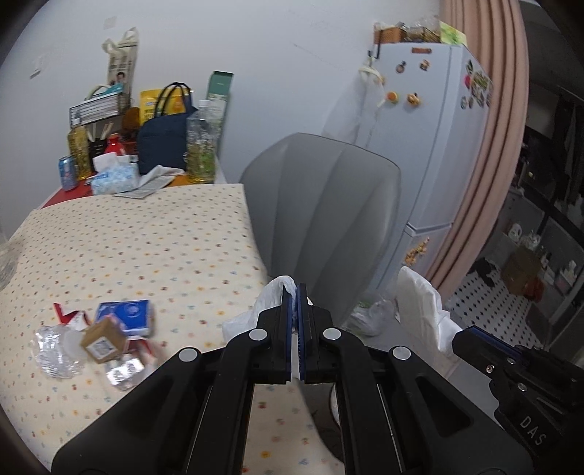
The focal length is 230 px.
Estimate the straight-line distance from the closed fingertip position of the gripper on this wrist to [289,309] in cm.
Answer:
3.0

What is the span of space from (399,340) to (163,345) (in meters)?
1.214

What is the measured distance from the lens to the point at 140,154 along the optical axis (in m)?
0.538

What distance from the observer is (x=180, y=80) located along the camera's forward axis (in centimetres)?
69.7

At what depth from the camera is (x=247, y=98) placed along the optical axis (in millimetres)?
855

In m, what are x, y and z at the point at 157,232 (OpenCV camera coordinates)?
(-0.249, -0.002, 0.365)

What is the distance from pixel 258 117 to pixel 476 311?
200.5 centimetres

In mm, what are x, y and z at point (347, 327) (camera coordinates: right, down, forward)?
(273, 462, 1017)

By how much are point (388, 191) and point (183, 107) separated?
719mm

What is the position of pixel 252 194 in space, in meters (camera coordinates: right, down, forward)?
(-0.118, -0.117, 0.660)

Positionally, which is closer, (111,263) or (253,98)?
(111,263)

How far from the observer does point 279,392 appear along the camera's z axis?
18.3 centimetres

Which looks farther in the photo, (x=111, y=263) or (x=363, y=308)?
(x=363, y=308)

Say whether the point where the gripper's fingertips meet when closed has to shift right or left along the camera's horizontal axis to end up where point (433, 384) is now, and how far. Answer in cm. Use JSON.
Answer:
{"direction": "right", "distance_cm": 4.4}

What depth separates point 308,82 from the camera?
0.898 m

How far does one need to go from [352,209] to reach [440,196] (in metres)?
0.606

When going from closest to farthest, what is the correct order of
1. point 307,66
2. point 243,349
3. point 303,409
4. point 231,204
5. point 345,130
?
point 243,349 < point 303,409 < point 231,204 < point 307,66 < point 345,130

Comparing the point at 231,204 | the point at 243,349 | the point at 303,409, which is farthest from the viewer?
the point at 231,204

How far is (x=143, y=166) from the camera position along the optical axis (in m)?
0.551

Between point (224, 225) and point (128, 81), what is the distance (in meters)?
0.823

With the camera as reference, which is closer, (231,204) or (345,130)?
(231,204)

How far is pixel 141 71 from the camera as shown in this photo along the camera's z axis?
595 mm

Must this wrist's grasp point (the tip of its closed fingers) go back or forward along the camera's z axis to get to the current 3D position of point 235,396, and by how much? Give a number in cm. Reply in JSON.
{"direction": "back", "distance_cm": 8.2}

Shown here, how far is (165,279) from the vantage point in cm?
28.1

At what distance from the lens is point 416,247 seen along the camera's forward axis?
0.966 metres

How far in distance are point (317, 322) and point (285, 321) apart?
0.013 metres

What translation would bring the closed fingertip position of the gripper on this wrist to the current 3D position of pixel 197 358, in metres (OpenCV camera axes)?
(-0.032, 0.008, -0.067)
